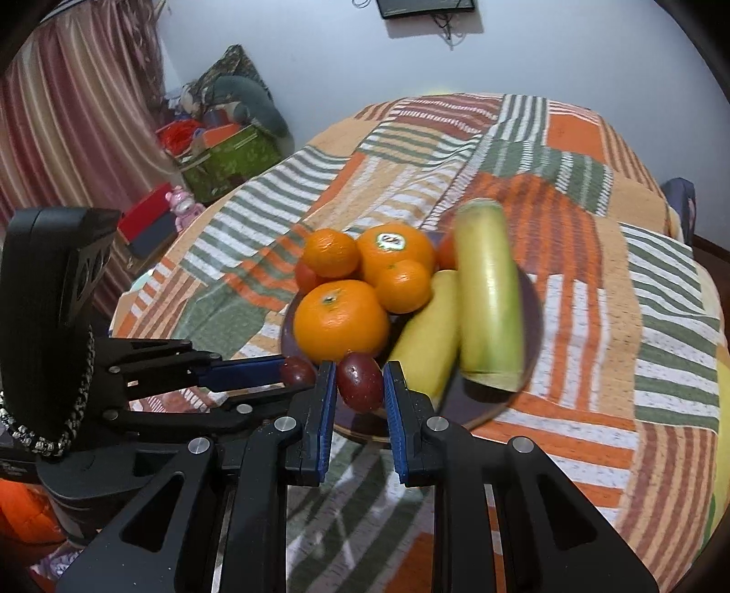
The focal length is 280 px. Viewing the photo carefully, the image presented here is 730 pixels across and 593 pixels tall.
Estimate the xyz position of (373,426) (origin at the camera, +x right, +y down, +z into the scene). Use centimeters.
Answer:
(0.9, 6.8, 14.4)

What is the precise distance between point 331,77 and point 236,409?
149.1cm

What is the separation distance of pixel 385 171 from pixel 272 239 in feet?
0.635

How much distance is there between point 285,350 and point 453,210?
0.219 metres

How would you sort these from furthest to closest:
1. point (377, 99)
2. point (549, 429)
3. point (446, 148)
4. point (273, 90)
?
point (273, 90) → point (377, 99) → point (446, 148) → point (549, 429)

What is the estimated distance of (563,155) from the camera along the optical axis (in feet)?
0.947

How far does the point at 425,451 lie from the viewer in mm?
70

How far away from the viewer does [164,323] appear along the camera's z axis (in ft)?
0.898

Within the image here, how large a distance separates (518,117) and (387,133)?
26.2 cm

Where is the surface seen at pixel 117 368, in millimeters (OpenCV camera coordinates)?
(-120, 33, 101)

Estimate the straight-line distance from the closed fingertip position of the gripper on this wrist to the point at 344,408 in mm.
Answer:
41

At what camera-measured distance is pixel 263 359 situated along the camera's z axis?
156mm

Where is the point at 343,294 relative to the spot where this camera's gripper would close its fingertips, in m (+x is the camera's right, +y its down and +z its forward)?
(-0.009, -0.041, 0.044)

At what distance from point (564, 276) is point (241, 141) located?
1.562 meters

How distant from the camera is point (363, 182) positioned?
1.235 feet

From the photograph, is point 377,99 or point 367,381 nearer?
point 367,381

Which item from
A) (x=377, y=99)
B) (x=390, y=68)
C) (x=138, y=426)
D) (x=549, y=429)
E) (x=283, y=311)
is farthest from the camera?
(x=377, y=99)

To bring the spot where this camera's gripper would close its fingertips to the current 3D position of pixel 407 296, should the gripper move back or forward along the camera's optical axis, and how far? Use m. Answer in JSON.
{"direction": "forward", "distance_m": 0.030}

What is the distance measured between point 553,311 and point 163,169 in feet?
6.081

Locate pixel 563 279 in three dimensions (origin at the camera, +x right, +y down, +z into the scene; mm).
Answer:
(163, -18, 178)

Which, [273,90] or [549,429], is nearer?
[549,429]

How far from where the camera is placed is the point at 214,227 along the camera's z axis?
35.7cm

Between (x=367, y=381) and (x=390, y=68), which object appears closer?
(x=367, y=381)

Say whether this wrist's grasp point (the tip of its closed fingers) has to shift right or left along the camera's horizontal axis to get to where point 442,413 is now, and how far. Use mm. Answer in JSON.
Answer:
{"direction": "right", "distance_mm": 46}

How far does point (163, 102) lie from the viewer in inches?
46.67

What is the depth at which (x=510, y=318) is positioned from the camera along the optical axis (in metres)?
0.128

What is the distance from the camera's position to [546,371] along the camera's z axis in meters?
0.145
